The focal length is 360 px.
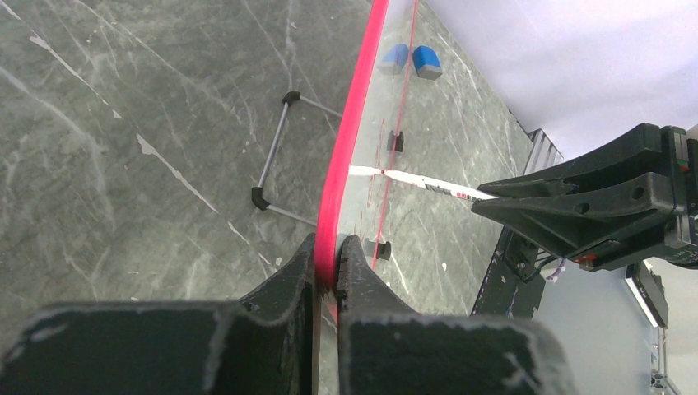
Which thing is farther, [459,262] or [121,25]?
[459,262]

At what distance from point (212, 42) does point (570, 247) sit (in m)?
0.39

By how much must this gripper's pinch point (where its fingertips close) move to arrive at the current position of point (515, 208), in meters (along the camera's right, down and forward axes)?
(0.130, -0.011, 0.113)

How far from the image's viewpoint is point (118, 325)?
3.3 centimetres

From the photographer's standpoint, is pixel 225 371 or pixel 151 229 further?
pixel 151 229

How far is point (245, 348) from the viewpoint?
0.04 m

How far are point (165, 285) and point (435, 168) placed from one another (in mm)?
398

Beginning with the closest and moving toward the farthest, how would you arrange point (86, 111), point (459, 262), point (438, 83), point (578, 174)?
point (578, 174)
point (86, 111)
point (459, 262)
point (438, 83)

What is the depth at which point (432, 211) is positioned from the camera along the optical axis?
508 mm

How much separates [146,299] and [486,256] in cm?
46.3

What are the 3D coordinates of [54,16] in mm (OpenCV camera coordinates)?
(-252, -157, 302)

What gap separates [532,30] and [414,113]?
1.101 feet

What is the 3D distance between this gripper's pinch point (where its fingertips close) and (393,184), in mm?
337

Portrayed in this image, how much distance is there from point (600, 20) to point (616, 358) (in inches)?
24.67

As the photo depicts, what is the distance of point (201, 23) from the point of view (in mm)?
379

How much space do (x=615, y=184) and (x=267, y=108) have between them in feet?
1.07

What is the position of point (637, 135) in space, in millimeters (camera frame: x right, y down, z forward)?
(177, -40, 215)

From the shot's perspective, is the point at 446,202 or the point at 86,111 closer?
the point at 86,111

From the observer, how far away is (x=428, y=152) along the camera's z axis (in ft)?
1.78

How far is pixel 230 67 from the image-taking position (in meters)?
0.38

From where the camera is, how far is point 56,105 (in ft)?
0.93

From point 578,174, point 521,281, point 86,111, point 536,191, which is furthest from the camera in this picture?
point 521,281

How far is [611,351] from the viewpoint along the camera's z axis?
67.5cm

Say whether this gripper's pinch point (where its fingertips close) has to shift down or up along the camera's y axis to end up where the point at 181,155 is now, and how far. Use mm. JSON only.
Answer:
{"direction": "up", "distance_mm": 58}

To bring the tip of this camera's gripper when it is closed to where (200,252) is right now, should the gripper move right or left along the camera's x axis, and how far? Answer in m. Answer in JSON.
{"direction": "left", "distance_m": 0.124}

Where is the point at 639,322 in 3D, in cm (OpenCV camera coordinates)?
(65.1, 27.3, 78.3)

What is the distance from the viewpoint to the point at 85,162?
0.28 meters
